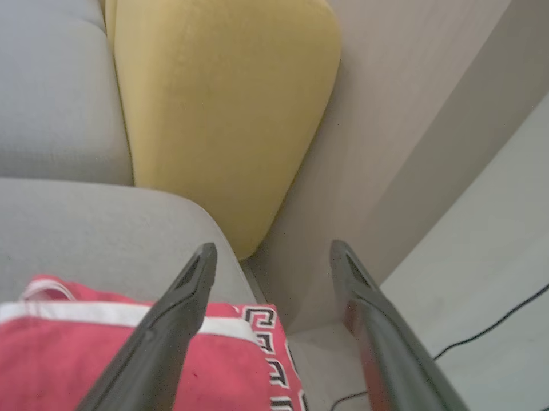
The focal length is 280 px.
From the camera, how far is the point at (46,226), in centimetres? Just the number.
26.3
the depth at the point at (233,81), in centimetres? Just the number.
43.6
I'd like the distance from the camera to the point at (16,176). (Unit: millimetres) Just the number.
413
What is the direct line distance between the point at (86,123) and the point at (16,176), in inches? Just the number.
5.5
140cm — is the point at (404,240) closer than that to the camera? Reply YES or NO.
YES.
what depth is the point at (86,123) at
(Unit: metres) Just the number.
0.491
